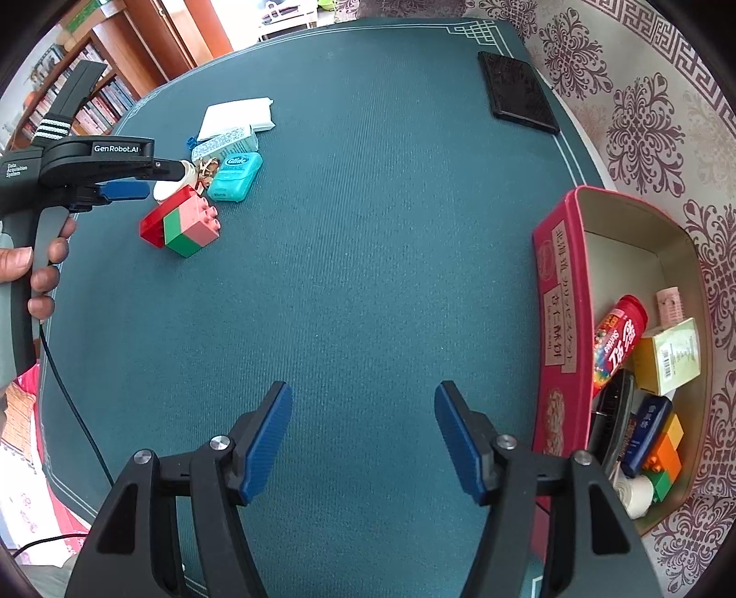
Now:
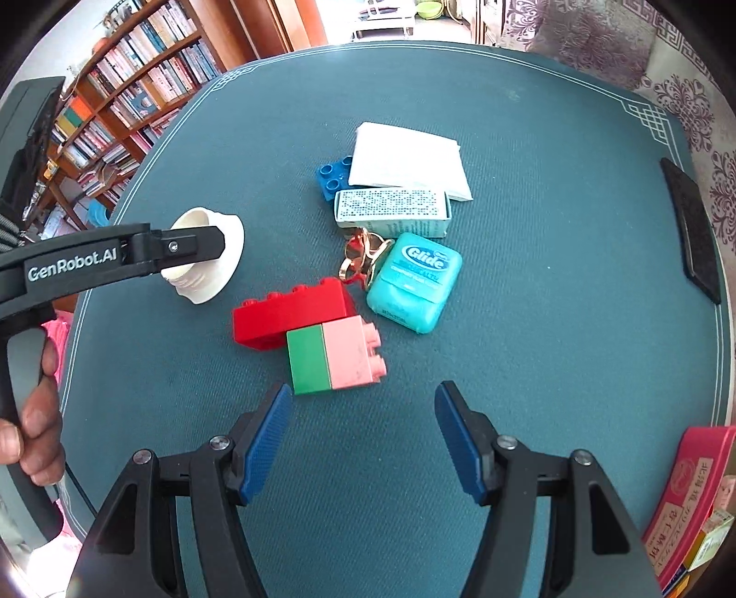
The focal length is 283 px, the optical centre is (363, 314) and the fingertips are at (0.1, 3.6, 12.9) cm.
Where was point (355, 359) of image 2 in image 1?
[192, 213]
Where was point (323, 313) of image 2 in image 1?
[178, 201]
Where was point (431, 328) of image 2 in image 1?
[243, 196]
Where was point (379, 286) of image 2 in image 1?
[212, 183]
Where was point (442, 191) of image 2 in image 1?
[248, 125]
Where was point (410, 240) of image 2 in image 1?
[230, 155]
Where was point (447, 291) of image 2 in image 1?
[250, 173]
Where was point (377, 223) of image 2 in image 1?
[214, 154]
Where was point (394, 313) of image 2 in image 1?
[220, 193]
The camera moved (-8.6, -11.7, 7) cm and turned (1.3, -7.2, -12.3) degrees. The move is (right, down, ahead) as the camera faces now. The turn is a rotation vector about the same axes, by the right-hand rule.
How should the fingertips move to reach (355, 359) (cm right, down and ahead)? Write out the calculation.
In image 1: (192, 213)
Lens distortion: too large to triangulate
Depth ≈ 12.5 cm
Right of the camera = (x - centre x) * depth / focal length = (355 - 363) * 12.5 / 283 = -0.4 cm
Down from the camera = (y - centre y) * depth / focal length = (359 - 314) * 12.5 / 283 = 2.0 cm
From the fingertips = (right, down, depth) - fingertips = (-0.4, 2.0, 12.5) - (0.1, 3.6, 12.9) = (-0.5, -1.6, -0.4) cm
Between the fingers? maybe
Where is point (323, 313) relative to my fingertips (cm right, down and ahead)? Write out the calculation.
In image 1: (178, 201)
Lens distortion: too large to triangulate
Depth ≈ 13.4 cm
Right of the camera = (x - centre x) * depth / focal length = (323 - 363) * 13.4 / 283 = -1.9 cm
Down from the camera = (y - centre y) * depth / focal length = (313 - 314) * 13.4 / 283 = 0.0 cm
From the fingertips = (right, down, depth) - fingertips = (-1.9, 0.0, 13.4) - (0.1, 3.6, 12.9) = (-2.0, -3.6, 0.5) cm
Between the fingers? no
